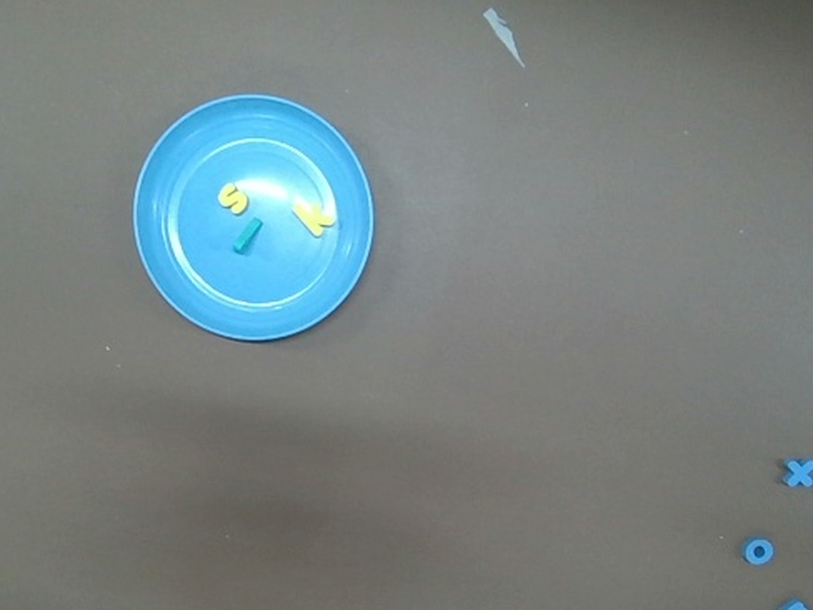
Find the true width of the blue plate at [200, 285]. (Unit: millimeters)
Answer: Around 199 mm across.
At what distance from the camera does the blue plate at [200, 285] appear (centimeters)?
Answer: Around 55.4 cm.
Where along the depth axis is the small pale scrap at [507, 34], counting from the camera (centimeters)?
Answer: Estimated at 52.5 cm.
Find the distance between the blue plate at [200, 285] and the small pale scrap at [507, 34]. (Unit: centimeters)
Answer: Best guess: 32.8 cm.
